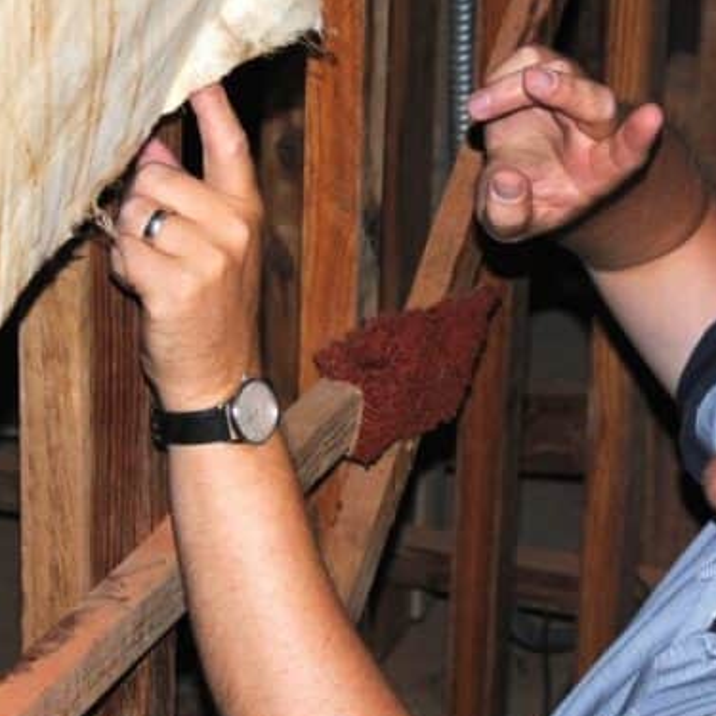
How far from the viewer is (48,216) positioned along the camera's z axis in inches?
60.7

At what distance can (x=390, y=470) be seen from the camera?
2272 mm

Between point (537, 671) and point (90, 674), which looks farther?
point (537, 671)

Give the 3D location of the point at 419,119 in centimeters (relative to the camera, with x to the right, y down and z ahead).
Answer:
(12, -47, 370)

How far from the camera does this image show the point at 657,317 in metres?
2.51

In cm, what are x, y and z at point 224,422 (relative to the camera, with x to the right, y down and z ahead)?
(-12, 6, 167)

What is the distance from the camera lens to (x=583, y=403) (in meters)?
4.06

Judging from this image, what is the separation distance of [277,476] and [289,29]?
0.42 meters

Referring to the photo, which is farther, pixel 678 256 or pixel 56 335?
pixel 678 256

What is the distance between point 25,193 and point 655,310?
4.00ft

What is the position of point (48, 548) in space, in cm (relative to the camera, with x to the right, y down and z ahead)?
(-30, 18, 185)

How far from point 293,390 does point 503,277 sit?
496 mm

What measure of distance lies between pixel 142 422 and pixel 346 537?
450 mm

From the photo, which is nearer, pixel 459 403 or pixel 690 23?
pixel 459 403

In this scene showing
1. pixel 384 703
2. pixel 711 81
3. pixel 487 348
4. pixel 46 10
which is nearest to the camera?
pixel 46 10

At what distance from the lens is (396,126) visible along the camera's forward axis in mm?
3155

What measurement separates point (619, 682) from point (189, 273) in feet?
2.91

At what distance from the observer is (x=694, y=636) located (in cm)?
216

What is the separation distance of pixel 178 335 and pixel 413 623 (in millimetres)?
3162

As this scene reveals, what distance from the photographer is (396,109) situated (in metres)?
3.12

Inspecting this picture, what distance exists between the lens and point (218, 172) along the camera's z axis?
166cm

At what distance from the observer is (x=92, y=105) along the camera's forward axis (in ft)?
5.09

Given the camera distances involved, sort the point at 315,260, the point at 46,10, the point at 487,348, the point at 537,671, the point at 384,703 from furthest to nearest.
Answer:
the point at 537,671, the point at 487,348, the point at 315,260, the point at 384,703, the point at 46,10
